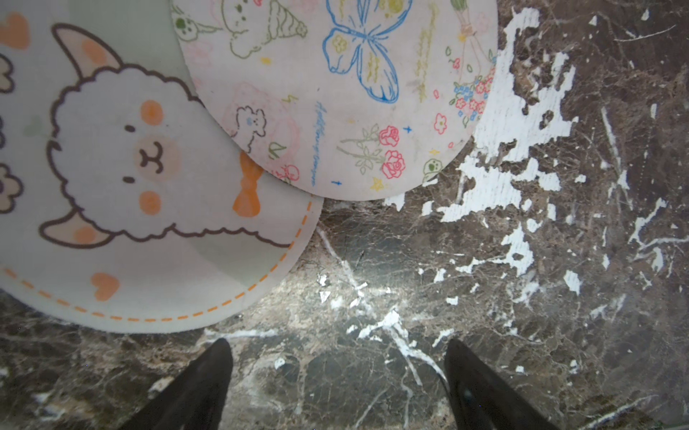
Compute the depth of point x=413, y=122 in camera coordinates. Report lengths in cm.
14.7 centimetres
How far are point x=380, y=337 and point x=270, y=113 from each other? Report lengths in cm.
14.9 centimetres
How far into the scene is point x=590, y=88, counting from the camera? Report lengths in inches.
7.0 inches
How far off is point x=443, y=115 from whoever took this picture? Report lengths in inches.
6.0 inches
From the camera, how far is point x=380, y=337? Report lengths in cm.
16.6 centimetres
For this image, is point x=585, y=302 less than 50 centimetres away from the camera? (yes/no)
yes
